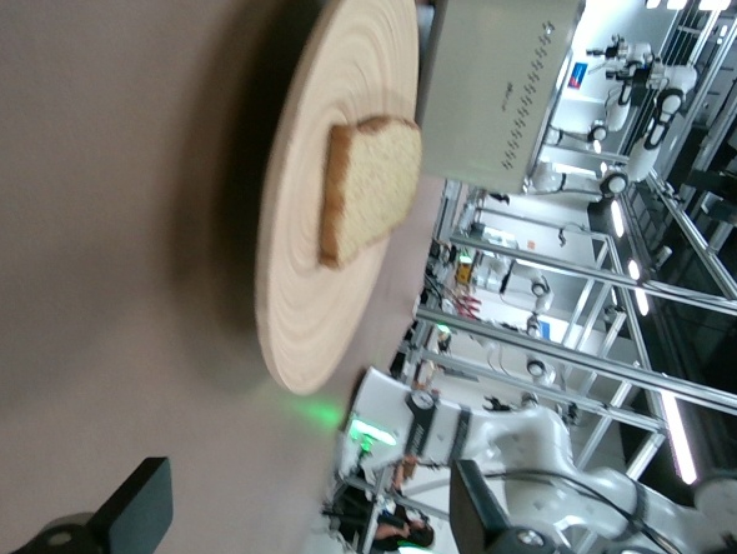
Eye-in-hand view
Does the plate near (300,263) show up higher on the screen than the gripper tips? Yes.
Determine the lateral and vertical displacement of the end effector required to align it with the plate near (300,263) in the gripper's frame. Left by 21 millimetres, then up by 76 millimetres.
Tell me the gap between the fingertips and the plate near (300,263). 224 millimetres.
